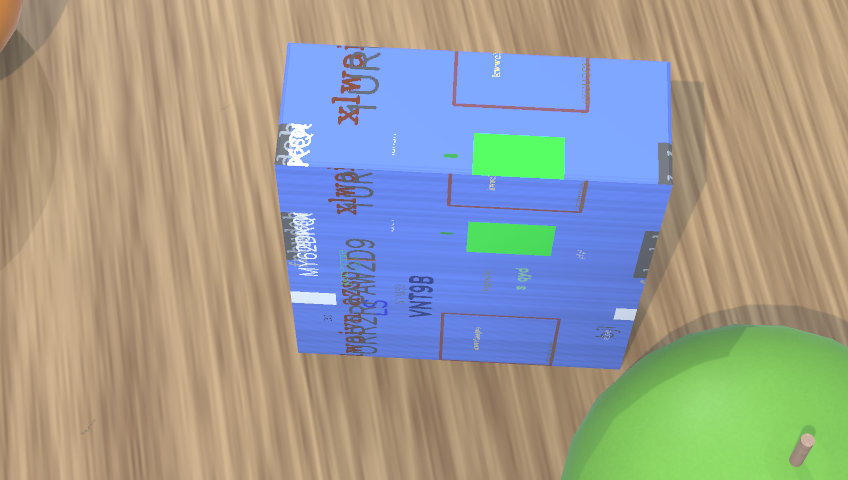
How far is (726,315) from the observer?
1.338 ft

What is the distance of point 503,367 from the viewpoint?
1.314 ft

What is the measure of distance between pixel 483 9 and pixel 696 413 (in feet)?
0.539

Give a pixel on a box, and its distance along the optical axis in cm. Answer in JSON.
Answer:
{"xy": [470, 201], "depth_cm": 33.2}

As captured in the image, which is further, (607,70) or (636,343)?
(636,343)

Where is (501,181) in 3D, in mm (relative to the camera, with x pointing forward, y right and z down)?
(325, 15, -11)

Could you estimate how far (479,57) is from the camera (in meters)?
0.335

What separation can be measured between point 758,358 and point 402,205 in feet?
0.246

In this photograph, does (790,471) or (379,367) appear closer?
(790,471)

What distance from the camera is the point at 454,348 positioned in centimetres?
39.4

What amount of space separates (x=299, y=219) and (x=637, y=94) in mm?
72

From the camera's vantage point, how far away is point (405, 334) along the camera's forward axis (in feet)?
1.275

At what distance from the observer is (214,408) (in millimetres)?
395

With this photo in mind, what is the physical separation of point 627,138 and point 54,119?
0.169 meters

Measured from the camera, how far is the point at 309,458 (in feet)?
1.277

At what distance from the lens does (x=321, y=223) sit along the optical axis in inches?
13.53

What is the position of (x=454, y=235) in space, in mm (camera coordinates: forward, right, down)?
(345, 6, -1)

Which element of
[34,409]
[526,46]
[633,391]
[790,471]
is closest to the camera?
[790,471]
